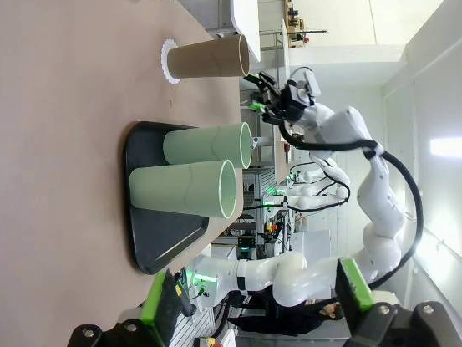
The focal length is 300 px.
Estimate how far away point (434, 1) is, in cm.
353.2
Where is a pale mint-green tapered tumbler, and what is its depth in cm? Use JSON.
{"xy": [201, 187], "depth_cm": 40.7}
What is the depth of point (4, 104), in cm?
22.1
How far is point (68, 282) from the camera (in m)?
0.300
